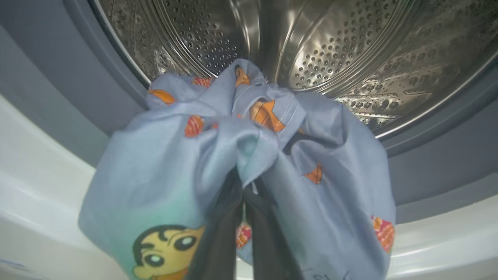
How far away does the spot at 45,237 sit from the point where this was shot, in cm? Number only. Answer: 11.1
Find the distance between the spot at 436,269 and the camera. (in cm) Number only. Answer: 14.3
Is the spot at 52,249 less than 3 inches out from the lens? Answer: no
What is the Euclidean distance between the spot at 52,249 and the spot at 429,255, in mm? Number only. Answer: 272
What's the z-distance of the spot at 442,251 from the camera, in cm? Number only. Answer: 13.5
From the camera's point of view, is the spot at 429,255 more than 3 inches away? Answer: yes
